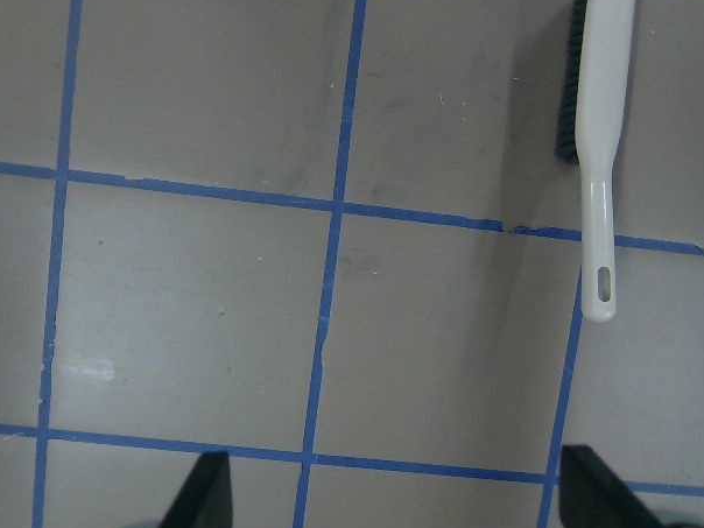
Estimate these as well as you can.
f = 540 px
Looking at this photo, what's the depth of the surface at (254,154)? 18.9 in
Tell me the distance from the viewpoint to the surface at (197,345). 19.5 in
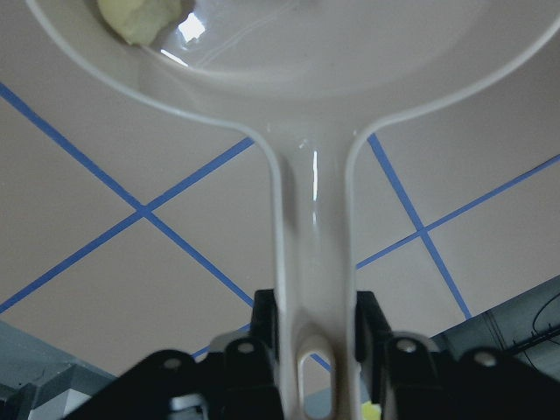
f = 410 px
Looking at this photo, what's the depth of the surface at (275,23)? 7.5 in
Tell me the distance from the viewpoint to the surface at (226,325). 22.2 in
